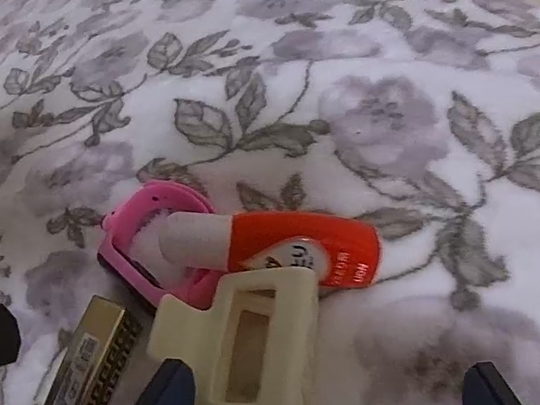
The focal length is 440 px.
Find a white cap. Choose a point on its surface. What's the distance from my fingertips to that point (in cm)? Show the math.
Where the fingertips would meet: pixel (328, 367), depth ≈ 12.9 cm
White cap: pixel (192, 238), depth ≈ 14.2 cm
Forward = object depth - fingertip depth = 14.2 - 12.9 = 1.3 cm
Right of the fingertips ≈ -4.5 cm
Down from the fingertips ≈ -3.9 cm
Total distance = √(forward² + right² + down²) = √(1.3² + (-4.5)² + (-3.9)²) = 6.1 cm
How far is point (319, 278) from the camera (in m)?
0.15
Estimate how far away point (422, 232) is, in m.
0.17
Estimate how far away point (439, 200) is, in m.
0.18
